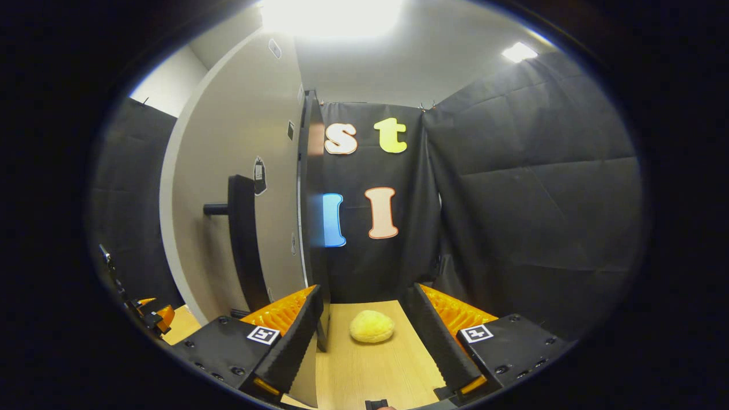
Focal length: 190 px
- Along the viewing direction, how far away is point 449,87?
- I'd estimate 116.8 cm.
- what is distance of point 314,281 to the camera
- Close to 40.3 cm.
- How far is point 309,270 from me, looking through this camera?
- Maybe 38.4 cm.
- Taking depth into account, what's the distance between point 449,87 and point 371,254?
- About 165.2 cm apart.
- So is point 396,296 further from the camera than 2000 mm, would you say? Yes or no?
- no
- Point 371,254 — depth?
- Approximately 94.6 cm.
